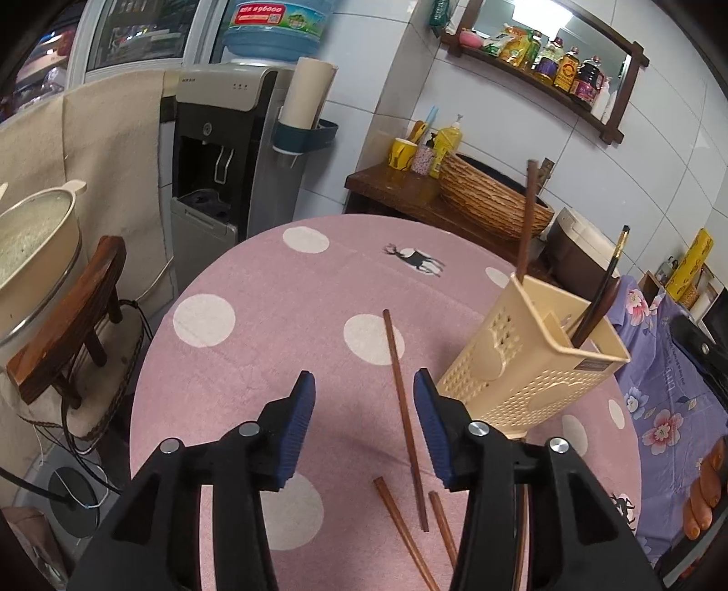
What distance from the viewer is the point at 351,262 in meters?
0.391

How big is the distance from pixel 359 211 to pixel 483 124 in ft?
2.000

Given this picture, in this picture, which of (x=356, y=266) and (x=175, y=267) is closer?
(x=356, y=266)

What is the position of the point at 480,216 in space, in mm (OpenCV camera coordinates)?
(303, -233, 663)

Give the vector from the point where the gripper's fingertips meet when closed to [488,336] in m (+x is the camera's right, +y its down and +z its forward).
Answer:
(0.091, -0.012, 0.059)

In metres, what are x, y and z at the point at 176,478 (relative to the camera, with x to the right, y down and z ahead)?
(-0.049, 0.045, 0.050)

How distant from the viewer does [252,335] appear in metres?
0.257

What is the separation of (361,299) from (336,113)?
2.014ft

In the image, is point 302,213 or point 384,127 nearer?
point 384,127

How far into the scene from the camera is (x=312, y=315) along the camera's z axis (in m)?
0.301

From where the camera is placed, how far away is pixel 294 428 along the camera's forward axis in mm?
85

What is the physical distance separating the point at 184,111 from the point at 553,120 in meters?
1.202

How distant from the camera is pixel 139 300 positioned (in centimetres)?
72.9

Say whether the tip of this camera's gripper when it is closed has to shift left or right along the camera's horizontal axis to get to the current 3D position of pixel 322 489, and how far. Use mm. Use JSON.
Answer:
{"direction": "left", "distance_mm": 32}

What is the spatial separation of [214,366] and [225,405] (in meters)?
0.040

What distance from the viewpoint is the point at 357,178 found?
26.92 inches

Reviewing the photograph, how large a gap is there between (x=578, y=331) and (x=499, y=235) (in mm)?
546

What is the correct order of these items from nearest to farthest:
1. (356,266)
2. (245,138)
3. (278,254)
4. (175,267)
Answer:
(278,254)
(356,266)
(245,138)
(175,267)

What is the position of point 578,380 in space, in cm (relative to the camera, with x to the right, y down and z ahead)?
(16.8, 5.9, 16.6)

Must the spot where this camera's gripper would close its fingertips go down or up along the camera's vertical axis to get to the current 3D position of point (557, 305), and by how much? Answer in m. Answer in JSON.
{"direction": "up", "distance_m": 0.034}

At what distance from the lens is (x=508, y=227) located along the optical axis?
2.122 ft

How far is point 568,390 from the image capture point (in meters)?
0.175

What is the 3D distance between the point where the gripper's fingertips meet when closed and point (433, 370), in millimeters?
185

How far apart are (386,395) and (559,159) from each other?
3.577 feet

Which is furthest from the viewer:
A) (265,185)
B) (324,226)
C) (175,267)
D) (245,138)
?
(175,267)

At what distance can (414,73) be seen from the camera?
2.198ft

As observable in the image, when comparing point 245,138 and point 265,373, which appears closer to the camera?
point 265,373
